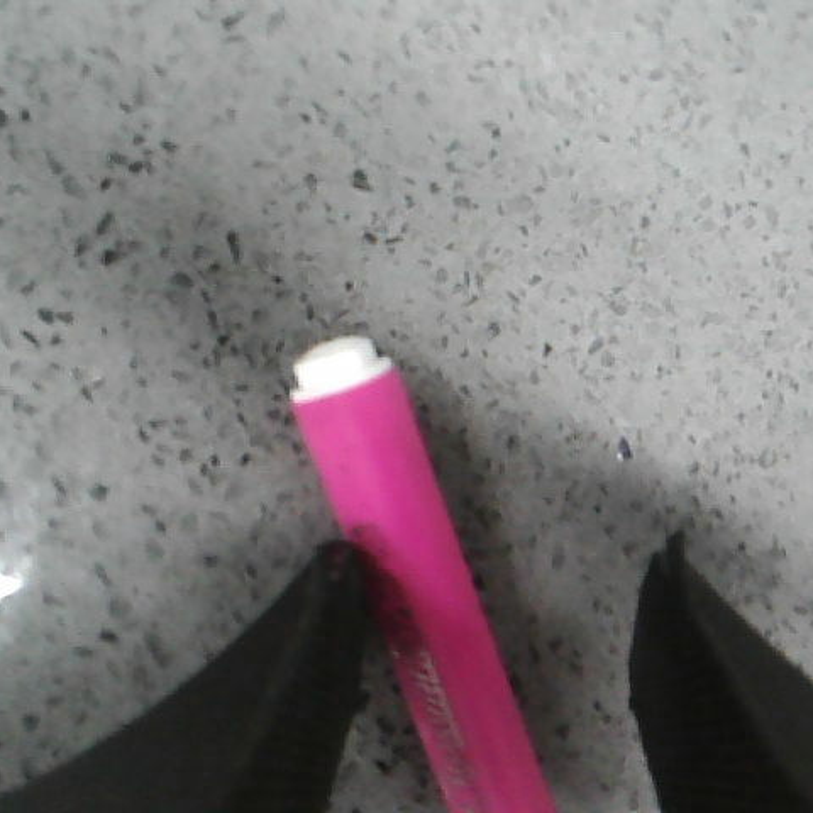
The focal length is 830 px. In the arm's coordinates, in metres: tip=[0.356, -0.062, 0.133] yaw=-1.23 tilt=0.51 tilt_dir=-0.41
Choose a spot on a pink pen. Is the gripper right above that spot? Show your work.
Pink pen: at (409, 542)
Where the gripper would land: (480, 597)
Error right in the picture ≈ -0.012 m
Error up in the picture ≈ 0.008 m
Picture right, in the arm's axes = (cos(yaw), sin(yaw)) = (cos(-1.23), sin(-1.23)) = (0.334, -0.942)
Picture up, in the arm's axes = (-sin(yaw), cos(yaw)) = (0.942, 0.334)
Move = error right × picture right + error up × picture up = -0.012 × (0.334, -0.942) + 0.008 × (0.942, 0.334) = (0.004, 0.014) m
Goal = tip + move = (0.356, -0.062) + (0.004, 0.014) = (0.360, -0.048) m
Length of the move = √(0.004² + 0.014²) = 0.015 m
Lined up (within 0.02 m)? 0.015 < 0.02, so yes
